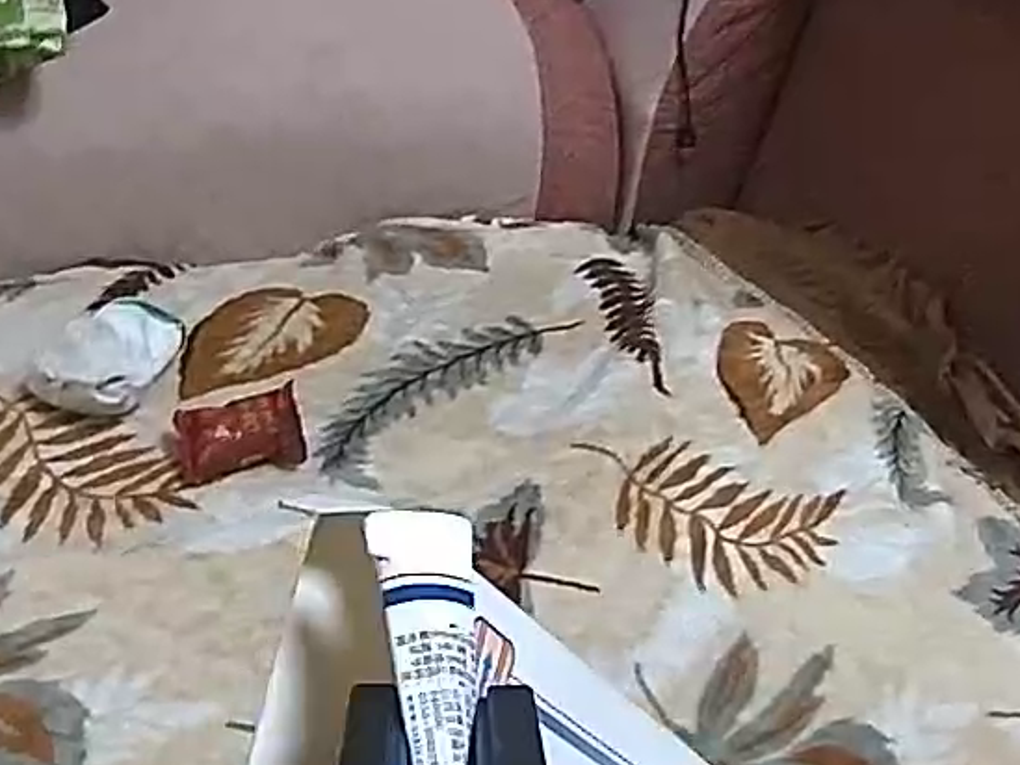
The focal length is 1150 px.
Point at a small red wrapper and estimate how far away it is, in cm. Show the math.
Position in the image: (238, 426)
Opposite edges: (174, 452), (301, 421)
Span in pixels = sqrt((301 - 174)^2 + (452 - 421)^2) = 131 px
Physical span: about 7.7 cm
Depth = focal length * physical span / span in pixels = 1150 * 7.7 / 131 = 67.6 cm
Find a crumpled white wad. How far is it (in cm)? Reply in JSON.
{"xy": [103, 355], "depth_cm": 63.1}
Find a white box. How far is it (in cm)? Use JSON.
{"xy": [601, 747], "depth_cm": 14.0}
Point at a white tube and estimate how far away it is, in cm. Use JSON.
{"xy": [430, 652], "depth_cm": 11.7}
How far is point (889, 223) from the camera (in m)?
0.93
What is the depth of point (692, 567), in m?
0.60
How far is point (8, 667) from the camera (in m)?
0.48
